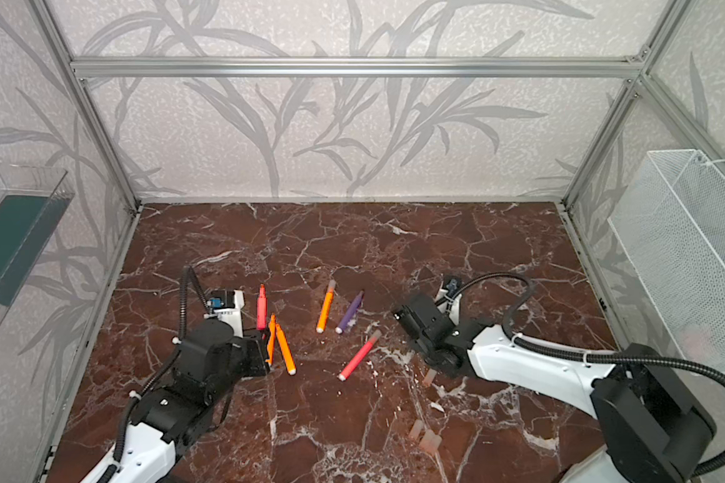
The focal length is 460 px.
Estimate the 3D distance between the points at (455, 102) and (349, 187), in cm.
35.4
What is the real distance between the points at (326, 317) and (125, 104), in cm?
66.4
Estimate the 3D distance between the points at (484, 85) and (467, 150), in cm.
18.1
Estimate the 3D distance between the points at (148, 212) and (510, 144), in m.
0.956
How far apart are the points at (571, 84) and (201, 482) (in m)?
1.109
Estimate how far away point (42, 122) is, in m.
0.911
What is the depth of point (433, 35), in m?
0.942
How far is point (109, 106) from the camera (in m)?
1.053
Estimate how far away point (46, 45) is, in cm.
90.5
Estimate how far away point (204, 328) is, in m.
0.628
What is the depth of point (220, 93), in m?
1.033
